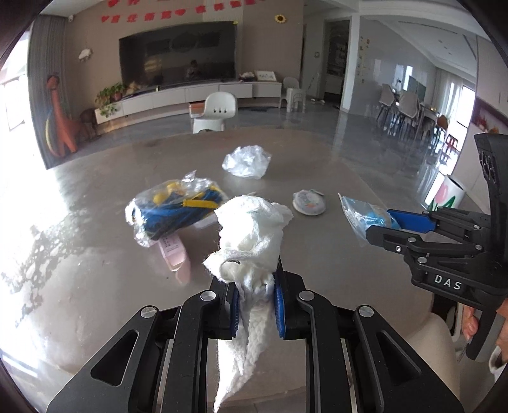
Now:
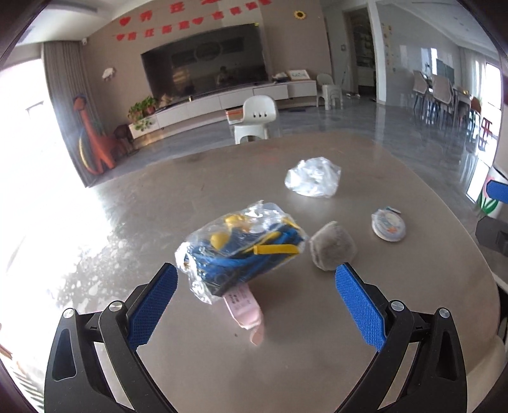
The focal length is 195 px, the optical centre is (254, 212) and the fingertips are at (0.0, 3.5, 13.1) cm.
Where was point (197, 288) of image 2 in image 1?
[139, 235]
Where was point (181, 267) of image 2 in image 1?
[129, 221]
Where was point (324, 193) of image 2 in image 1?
[254, 174]
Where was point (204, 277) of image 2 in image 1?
[145, 226]
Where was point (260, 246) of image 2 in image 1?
[188, 200]
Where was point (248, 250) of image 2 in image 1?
[180, 203]
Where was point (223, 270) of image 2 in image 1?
[159, 219]
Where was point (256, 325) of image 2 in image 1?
[181, 263]
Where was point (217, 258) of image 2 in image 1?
[157, 210]
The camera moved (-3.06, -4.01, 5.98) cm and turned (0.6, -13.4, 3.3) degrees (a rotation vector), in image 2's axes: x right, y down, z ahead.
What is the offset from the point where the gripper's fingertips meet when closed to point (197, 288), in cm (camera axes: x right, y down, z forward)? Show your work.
In image 1: (139, 235)
Lens distortion: large, but it has little effect on this depth
Without the rotation = (139, 235) rotated by (-0.6, 13.4, -3.3) degrees = (195, 239)
Disparity in y = 239 - 288 = -49 px
Pixels from centre = 239 - 212 = 27 px
Depth = (focal length * move down - pixels from centre * move ahead) / disparity = (195 * (-4.01) - 27 * 5.98) / (-49) = (-781.95 - 161.46) / (-49) = -943.41 / (-49) = 19.3 cm
Right of the camera ≈ -6.1 cm
Down from the camera ≈ 8.1 cm
Offset = (right, down, depth) - fingertips = (-6.1, 8.1, 19.3) - (0.0, 3.5, 13.1) = (-6.1, 4.6, 6.2) cm
Between the fingers? no
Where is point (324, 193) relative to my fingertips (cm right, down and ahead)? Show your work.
In image 1: (254, 174)
Lens distortion: too large to triangulate
Depth by eye ≈ 29.8 cm
Right of the camera ≈ 11.2 cm
Down from the camera ≈ -3.0 cm
Offset = (right, down, depth) - fingertips = (11.2, -3.0, 29.8) - (0.0, 3.5, 13.1) = (11.2, -6.5, 16.7) cm
Between the fingers? no
